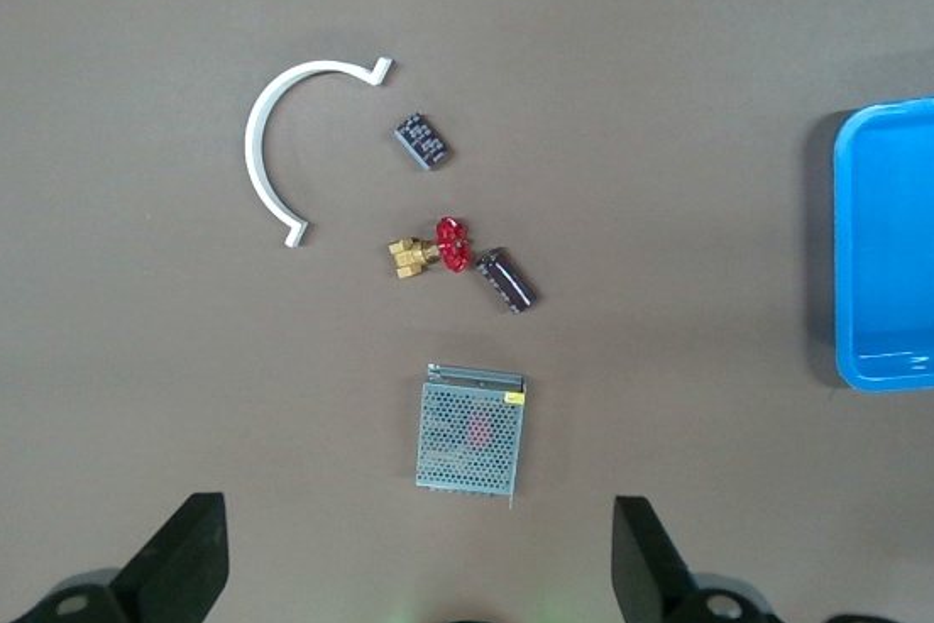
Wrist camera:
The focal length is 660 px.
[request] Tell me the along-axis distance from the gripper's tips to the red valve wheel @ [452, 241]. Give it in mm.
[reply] approx. 442 millimeters
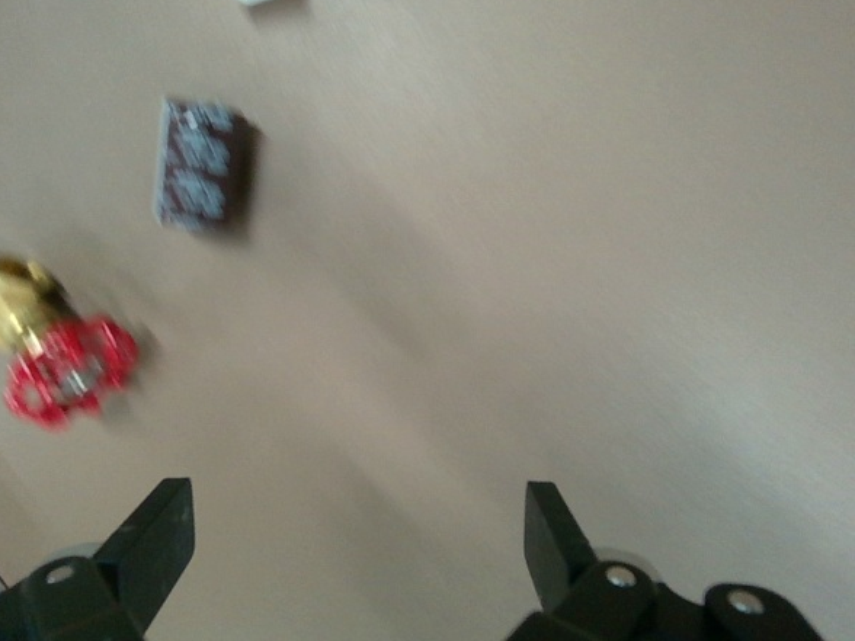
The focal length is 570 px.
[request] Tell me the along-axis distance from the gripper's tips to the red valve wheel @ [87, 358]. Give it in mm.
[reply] approx. 59 millimeters
